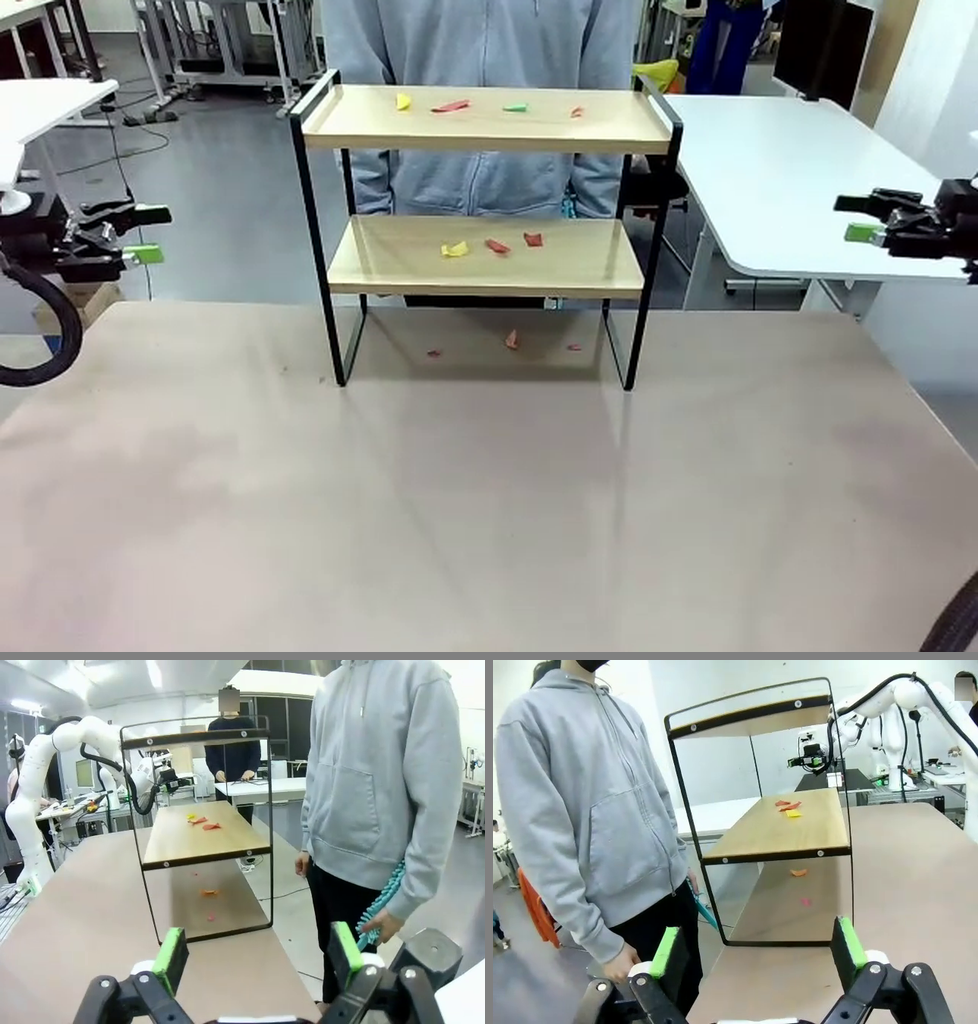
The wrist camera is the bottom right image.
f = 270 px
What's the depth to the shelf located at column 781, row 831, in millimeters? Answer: 411mm.
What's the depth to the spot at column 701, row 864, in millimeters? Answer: 379mm.
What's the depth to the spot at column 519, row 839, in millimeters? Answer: 365mm.
